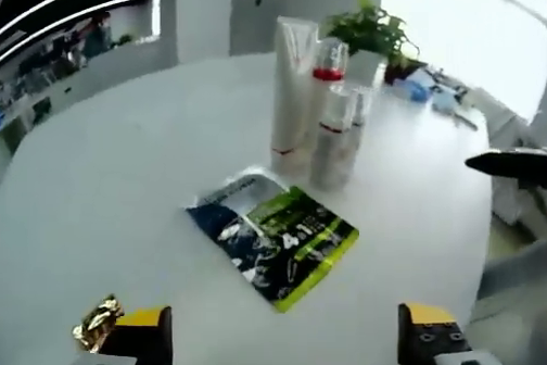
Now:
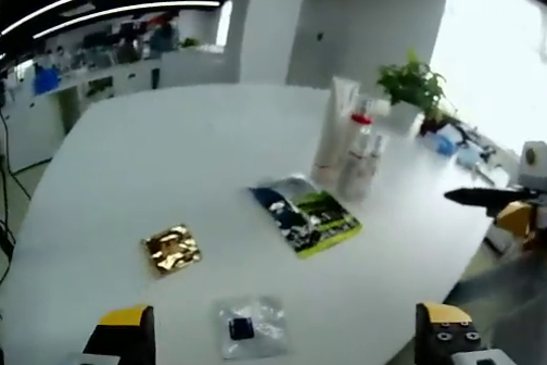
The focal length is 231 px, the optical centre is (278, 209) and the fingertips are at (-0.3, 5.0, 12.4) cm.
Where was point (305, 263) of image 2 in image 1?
[287, 317]
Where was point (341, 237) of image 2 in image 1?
[332, 258]
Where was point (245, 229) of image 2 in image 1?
[195, 275]
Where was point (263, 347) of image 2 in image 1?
out of view
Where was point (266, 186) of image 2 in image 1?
[211, 199]
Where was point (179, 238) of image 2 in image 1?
[112, 318]
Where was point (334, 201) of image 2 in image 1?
[310, 199]
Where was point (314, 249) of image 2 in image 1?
[297, 292]
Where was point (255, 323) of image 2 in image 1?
out of view
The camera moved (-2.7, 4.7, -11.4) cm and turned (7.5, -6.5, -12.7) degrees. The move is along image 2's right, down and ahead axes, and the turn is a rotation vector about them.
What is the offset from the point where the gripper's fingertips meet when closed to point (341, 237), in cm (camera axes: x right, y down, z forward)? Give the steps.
In image 1: (332, 258)
Lens distortion: small
With the camera's turn undone = (332, 258) rotated by (-7.5, 6.5, 12.7) degrees = (347, 307)
Parallax in y = 307 − 237 = 70 px
Pixels from centre = 307 − 209 = 98 px
Depth = (focal length × move down − pixels from centre × move ahead) ÷ parallax = (231 × 4.7 − 98 × (-11.4)) ÷ 70 = (1085.7 − (-1117.2)) ÷ 70 = 2202.9 ÷ 70 = 31.5 cm
Right of the camera ≈ 8.8 cm
Down from the camera ≈ 3.9 cm
Offset = (right, down, depth) − fingertips = (8.8, 3.9, 31.5) − (-0.3, 5.0, 12.4) = (9.1, -1.1, 19.1) cm
If I closed now, would that point be between the fingertips? no
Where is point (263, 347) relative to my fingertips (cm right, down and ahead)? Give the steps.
In image 1: out of view, so can't triangulate
Estimated depth ≈ 18.5 cm
Right of the camera ≈ -1.4 cm
Down from the camera ≈ 12.6 cm
Offset = (right, down, depth) − fingertips = (-1.4, 12.6, 18.5) − (-0.3, 5.0, 12.4) = (-1.1, 7.6, 6.1) cm
If I closed now, would that point be between the fingertips? no
